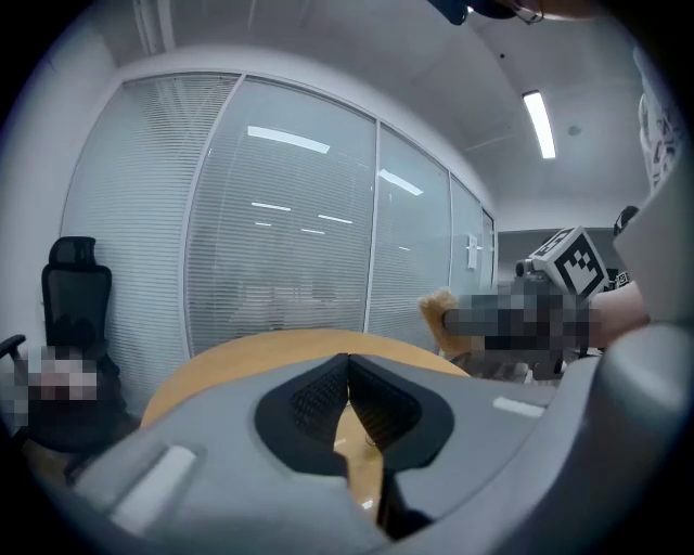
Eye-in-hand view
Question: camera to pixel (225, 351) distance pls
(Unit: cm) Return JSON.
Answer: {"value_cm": 51.4}

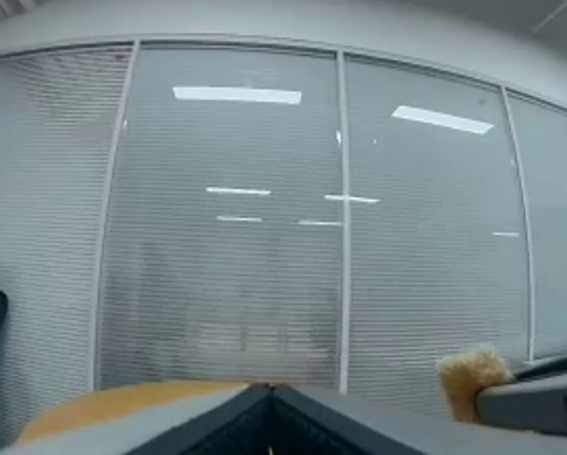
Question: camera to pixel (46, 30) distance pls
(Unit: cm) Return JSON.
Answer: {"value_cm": 138.9}

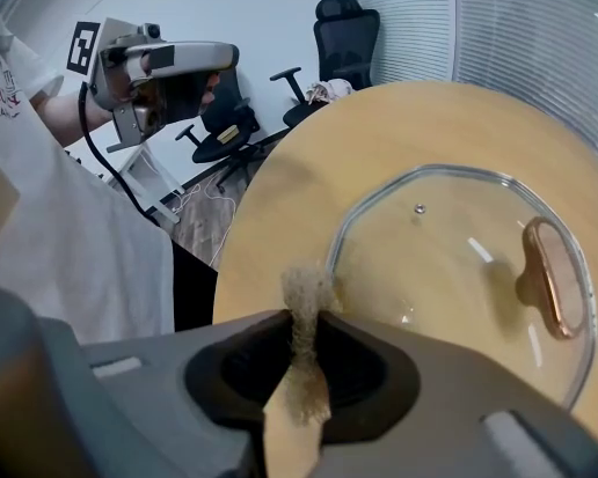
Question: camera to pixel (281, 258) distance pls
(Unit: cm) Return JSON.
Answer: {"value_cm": 17.3}

